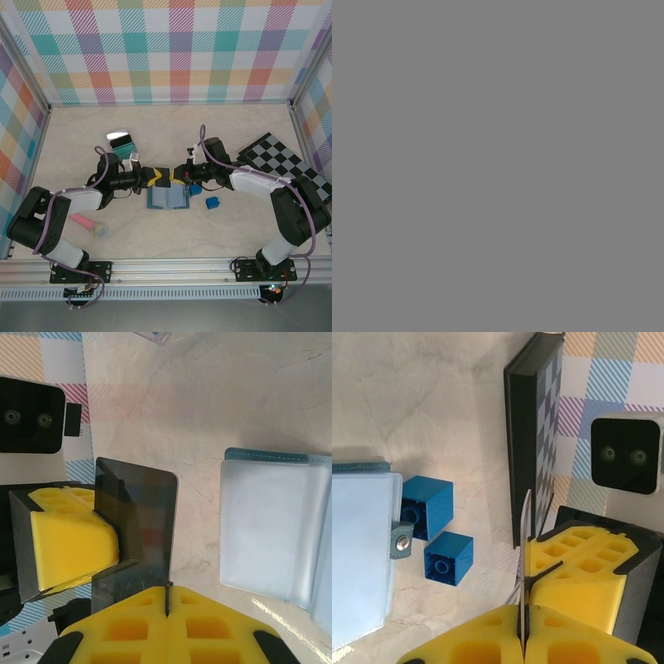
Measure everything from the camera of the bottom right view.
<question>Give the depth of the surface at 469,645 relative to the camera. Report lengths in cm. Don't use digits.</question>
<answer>seven centimetres</answer>
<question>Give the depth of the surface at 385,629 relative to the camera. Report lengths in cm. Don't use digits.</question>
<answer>twenty-five centimetres</answer>
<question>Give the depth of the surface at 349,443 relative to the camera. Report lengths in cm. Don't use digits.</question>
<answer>eighteen centimetres</answer>
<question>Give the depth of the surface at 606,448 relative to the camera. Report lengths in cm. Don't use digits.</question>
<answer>eighteen centimetres</answer>
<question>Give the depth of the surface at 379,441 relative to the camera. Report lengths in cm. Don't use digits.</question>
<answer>twenty-one centimetres</answer>
